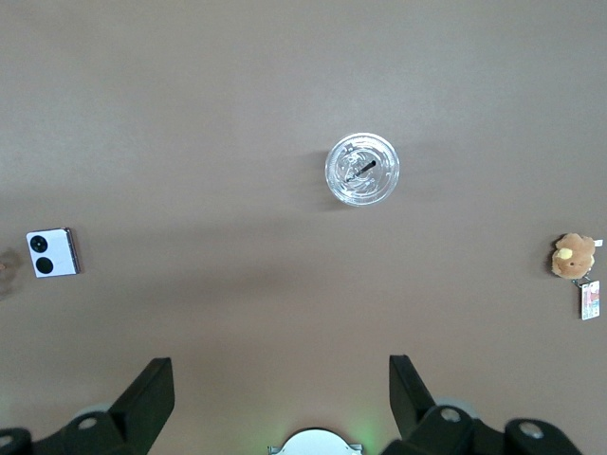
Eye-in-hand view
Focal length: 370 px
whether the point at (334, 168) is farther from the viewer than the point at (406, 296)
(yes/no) No
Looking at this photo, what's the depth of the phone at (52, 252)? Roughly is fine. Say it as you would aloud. Twenty-six inches
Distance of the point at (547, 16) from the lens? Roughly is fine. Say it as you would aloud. Twenty-two inches
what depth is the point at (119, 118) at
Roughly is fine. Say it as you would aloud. Twenty-four inches
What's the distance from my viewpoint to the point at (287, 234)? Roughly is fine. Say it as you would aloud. Twenty-five inches
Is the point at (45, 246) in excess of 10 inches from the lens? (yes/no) Yes
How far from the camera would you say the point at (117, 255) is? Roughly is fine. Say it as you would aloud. Twenty-six inches
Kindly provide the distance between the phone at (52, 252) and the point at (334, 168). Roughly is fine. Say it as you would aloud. Twenty-one inches
